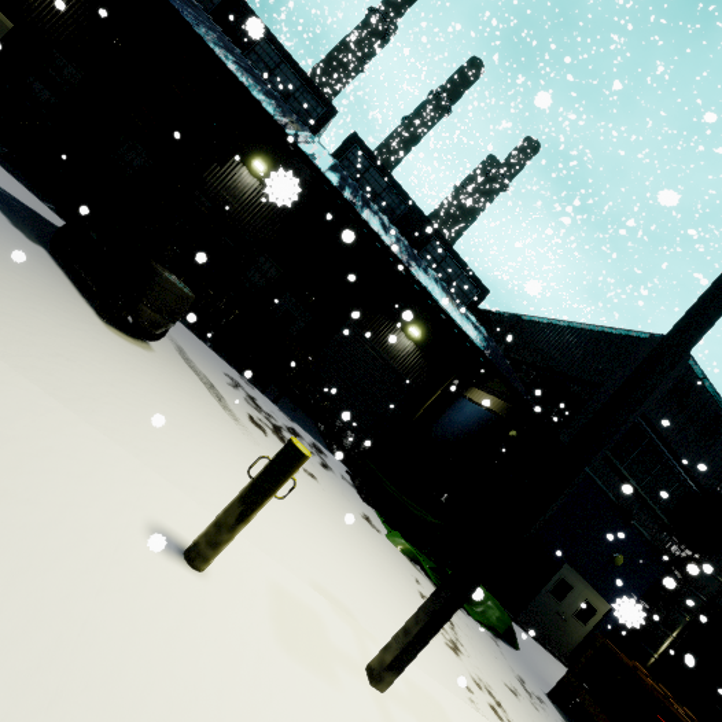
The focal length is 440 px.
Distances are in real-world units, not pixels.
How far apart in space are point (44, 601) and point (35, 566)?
0.20 metres

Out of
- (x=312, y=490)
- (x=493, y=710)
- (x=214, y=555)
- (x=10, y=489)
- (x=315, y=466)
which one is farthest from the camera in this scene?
(x=315, y=466)

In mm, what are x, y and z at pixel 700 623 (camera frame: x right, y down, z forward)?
(11696, 9047, 16202)

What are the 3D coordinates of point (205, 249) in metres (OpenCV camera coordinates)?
(-4.33, -3.11, 11.80)

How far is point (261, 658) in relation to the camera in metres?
3.05

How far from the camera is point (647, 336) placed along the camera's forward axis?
15.5 metres

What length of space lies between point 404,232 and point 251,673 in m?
21.2

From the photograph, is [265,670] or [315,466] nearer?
[265,670]

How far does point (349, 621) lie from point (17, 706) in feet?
11.3

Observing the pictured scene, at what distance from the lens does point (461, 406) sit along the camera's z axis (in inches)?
805

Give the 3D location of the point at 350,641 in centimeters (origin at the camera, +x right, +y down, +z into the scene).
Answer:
(-11, 264, 426)

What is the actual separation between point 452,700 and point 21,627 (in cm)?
483

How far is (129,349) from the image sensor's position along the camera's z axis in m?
6.50

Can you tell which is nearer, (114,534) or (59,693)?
(59,693)

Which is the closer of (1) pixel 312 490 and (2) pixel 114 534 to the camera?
(2) pixel 114 534

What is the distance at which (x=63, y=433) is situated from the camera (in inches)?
128

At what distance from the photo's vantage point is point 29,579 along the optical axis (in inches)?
82.8

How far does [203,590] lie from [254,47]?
22.3m

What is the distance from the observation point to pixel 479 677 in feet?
23.6

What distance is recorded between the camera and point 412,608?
7.28 metres

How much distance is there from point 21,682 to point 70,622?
0.38 m

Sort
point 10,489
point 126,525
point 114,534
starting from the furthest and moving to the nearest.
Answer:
point 126,525, point 114,534, point 10,489

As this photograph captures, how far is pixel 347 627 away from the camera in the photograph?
444 centimetres
